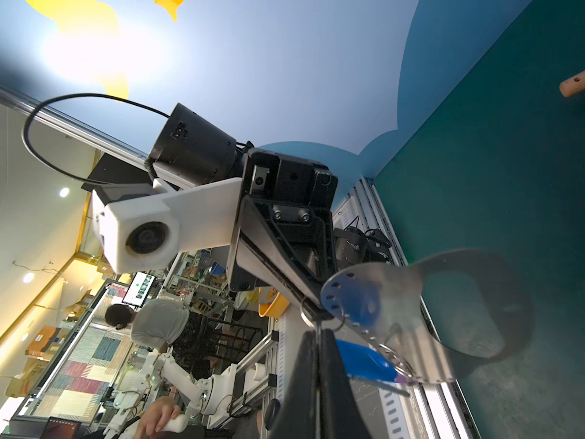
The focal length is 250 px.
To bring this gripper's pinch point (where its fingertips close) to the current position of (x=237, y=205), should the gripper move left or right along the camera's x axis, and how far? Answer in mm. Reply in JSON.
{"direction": "left", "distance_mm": 47}

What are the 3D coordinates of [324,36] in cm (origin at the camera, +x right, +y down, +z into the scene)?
(7.4, -39.2, 53.1)

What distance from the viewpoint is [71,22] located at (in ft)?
1.763

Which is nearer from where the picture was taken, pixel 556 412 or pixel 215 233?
pixel 215 233

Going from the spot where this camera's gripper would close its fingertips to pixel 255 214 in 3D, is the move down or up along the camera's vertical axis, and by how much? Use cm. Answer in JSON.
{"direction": "up", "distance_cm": 4.7}

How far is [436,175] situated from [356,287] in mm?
491

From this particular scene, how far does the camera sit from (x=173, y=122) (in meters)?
0.203

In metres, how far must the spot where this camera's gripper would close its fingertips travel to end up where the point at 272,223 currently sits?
0.072

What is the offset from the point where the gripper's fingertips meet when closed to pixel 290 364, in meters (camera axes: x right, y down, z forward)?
(-0.009, 0.329, 0.618)

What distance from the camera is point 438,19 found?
49.0 centimetres

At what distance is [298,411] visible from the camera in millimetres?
63

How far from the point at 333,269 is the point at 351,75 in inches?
22.60

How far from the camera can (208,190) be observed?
0.164 meters

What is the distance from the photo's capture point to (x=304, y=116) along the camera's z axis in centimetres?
64.5

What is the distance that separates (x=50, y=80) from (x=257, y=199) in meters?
0.758

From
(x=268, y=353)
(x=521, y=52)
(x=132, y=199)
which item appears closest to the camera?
(x=132, y=199)

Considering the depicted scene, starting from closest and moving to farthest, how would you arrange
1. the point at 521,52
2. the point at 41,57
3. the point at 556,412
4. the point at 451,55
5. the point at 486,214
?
the point at 556,412, the point at 486,214, the point at 521,52, the point at 451,55, the point at 41,57

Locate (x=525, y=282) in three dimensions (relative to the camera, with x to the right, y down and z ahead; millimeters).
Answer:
(308, 78, 304)

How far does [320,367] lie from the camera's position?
76mm

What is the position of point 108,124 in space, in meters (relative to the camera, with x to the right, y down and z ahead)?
(-0.474, -0.233, 0.674)

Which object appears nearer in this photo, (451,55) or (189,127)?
(189,127)

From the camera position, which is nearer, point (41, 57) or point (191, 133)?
point (191, 133)

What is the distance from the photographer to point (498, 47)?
0.468 metres

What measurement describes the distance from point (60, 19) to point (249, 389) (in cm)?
100.3

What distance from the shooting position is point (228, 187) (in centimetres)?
17.4

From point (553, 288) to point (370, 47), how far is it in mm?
546

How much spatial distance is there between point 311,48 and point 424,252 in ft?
1.605
